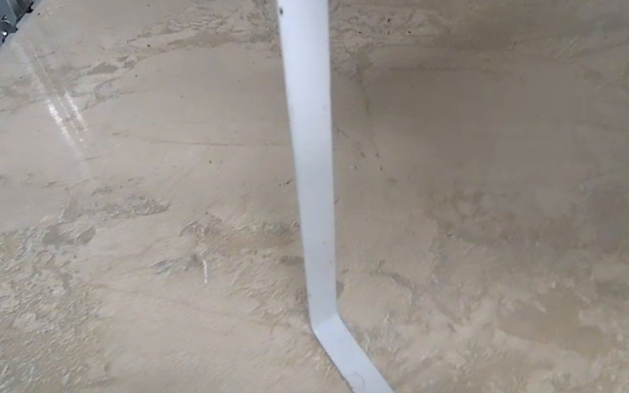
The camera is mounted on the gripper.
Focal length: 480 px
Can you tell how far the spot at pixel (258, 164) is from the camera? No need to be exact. Maybe 255 millimeters.
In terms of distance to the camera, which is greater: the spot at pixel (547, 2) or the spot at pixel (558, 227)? The spot at pixel (547, 2) is the farther one.
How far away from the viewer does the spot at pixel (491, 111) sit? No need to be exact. Looks like 270 millimeters.
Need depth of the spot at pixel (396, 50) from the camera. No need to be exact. That's 315 millimeters.
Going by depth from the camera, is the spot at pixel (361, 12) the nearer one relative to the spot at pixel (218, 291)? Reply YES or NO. NO
